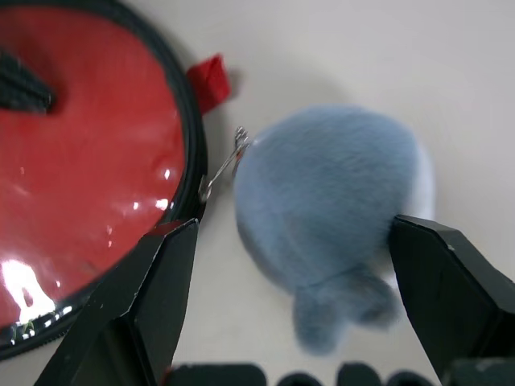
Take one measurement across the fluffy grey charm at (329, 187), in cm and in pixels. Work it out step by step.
Physical span ~ 6.9 cm
Opposite edges: (293, 115), (394, 318)
Apparent span = sqrt((394 - 293)**2 + (318 - 115)**2) = 227 px
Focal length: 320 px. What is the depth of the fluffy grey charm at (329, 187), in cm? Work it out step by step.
Depth = focal length * physical span / apparent span = 320 * 6.9 / 227 = 9.7 cm
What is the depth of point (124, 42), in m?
0.159
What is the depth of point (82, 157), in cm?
15.3
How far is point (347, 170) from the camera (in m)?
0.095
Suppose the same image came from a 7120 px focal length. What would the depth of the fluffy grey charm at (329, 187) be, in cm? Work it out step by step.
Depth = focal length * physical span / apparent span = 7120 * 6.9 / 227 = 216.4 cm
